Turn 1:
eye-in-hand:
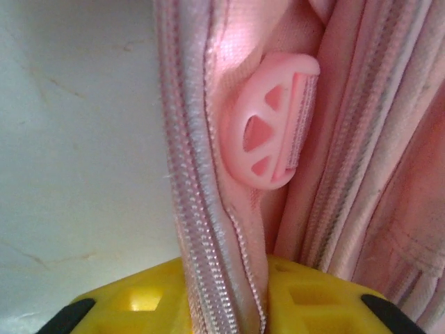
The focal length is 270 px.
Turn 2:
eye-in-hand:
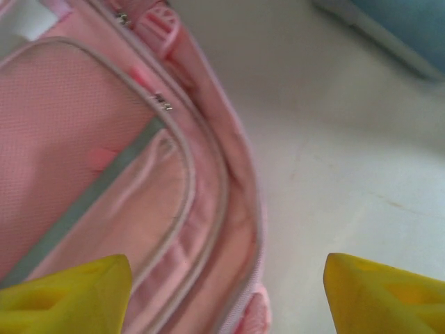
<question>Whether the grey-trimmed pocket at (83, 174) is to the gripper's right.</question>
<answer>No.</answer>
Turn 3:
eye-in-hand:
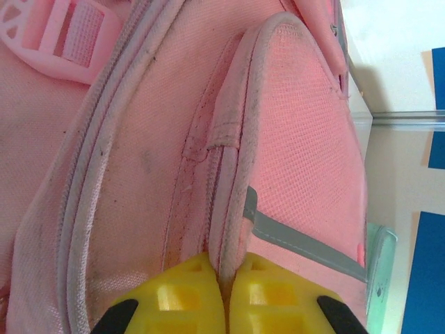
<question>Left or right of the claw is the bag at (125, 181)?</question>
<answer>Left.</answer>
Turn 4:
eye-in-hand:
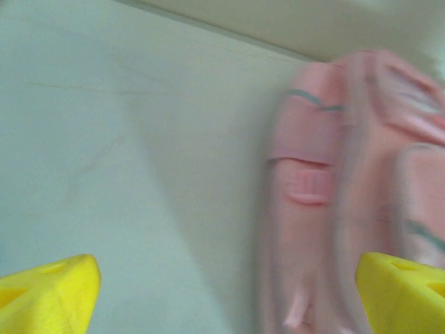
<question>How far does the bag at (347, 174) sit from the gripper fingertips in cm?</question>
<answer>16.1 centimeters.</answer>
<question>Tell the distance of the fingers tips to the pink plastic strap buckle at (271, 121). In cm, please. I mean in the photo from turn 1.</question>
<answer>5.4 centimeters.</answer>
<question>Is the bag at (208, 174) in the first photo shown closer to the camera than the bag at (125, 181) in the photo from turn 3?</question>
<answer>Yes.</answer>
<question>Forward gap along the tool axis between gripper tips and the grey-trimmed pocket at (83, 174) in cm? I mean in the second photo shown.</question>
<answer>7.8 centimeters.</answer>
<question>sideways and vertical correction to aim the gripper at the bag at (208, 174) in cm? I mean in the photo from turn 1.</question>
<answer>0.4 centimeters to the left; 4.6 centimeters up.</answer>
